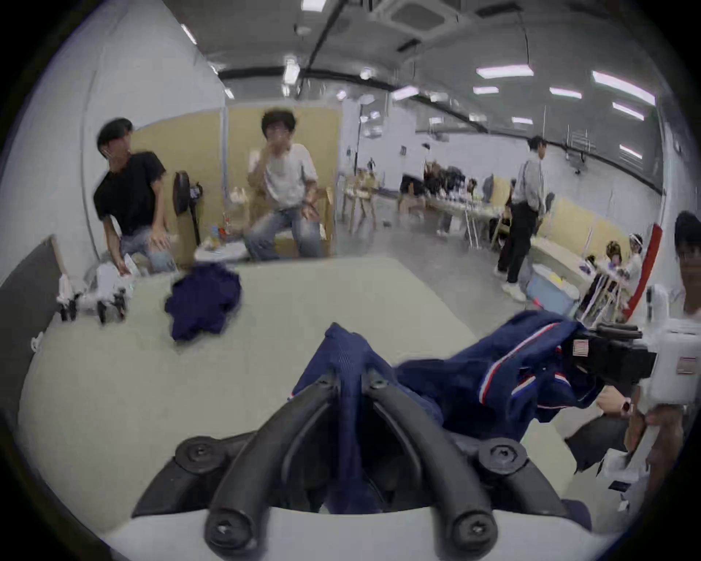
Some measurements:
### How much distance lies between the spot at pixel (299, 176) and the spot at pixel (330, 261), point to point? In m, please. Round it. Reply in plain English.
About 0.6 m.

### Of the two, the spot at pixel (468, 322) and the spot at pixel (271, 219), which is closest to the camera? Reply in plain English.
The spot at pixel (271, 219).

### Estimate the camera's range to the spot at pixel (299, 176). In m, please. Round it. Reply in plain English.
Somewhere near 1.1 m.

### Looking at this photo, what's the depth of the spot at pixel (330, 261)? In m, please. Round it. Reply in plain English.
0.9 m from the camera.

### Can you tell if the spot at pixel (359, 183) is closer to the camera than the spot at pixel (490, 267)? Yes or no?
No.

### Looking at this photo, what's the depth of the spot at pixel (249, 138)? In m, please. Round it. Reply in plain English.
Somewhere near 1.3 m.

